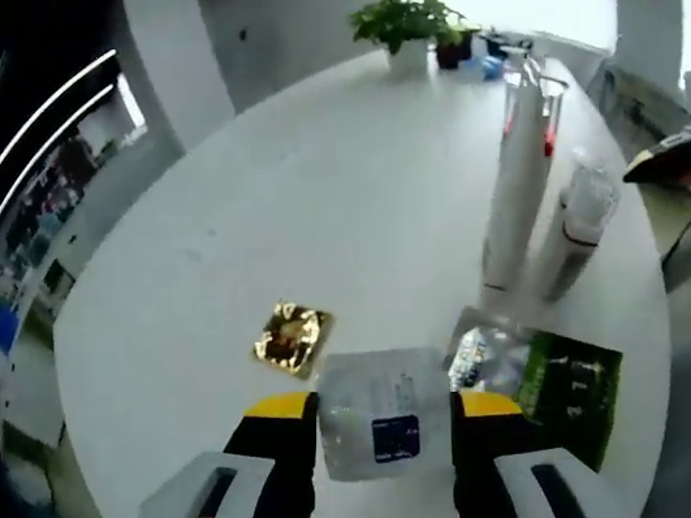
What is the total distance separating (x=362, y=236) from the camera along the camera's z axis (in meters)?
0.295

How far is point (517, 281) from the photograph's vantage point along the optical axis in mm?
211

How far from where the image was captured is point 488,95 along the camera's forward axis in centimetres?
51.4

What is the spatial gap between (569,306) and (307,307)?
24.1 cm

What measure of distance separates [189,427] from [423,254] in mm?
290

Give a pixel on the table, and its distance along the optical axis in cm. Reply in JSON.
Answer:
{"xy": [322, 202], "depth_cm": 35.5}

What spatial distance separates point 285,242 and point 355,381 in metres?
0.233

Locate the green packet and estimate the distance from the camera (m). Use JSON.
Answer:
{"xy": [570, 384], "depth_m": 0.137}

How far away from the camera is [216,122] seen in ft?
7.405

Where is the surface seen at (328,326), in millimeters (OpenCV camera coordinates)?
(-15, 58, 236)

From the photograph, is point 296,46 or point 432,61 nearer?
point 432,61

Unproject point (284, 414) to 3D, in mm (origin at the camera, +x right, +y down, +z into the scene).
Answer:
(-24, 56, 88)

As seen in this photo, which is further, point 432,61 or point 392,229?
point 432,61

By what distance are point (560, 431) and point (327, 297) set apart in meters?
0.230

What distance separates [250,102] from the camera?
2.604 metres

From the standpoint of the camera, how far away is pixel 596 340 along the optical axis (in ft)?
0.496

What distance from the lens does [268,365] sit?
8.89 inches

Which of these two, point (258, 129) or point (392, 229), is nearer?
point (392, 229)

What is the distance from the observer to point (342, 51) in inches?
77.46
